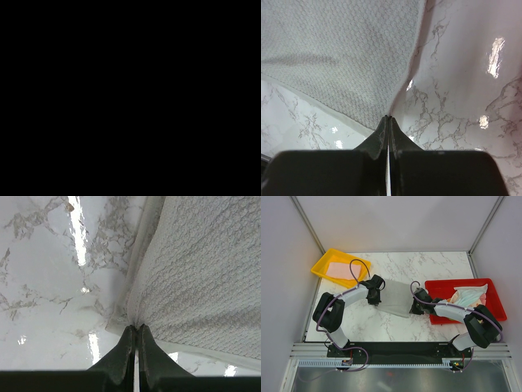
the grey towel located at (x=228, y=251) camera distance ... 14 cm.
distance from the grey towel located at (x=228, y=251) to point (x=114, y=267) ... 7 cm.
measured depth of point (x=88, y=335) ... 17 cm.
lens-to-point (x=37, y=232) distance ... 13 cm.
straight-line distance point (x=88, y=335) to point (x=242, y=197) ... 14 cm.
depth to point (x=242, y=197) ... 12 cm.
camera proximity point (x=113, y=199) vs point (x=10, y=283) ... Point (x=113, y=199).
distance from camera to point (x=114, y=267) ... 15 cm.
